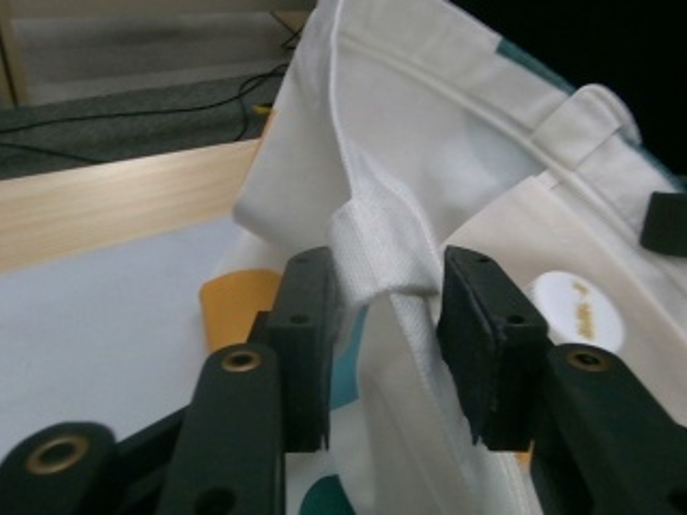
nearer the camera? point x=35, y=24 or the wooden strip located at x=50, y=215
The wooden strip located at x=50, y=215
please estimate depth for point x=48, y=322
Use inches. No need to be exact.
10 inches
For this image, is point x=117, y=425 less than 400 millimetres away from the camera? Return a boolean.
True
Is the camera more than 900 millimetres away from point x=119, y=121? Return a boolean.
True
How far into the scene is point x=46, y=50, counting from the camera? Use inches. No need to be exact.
58 inches
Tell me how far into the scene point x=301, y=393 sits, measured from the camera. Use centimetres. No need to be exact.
8 centimetres
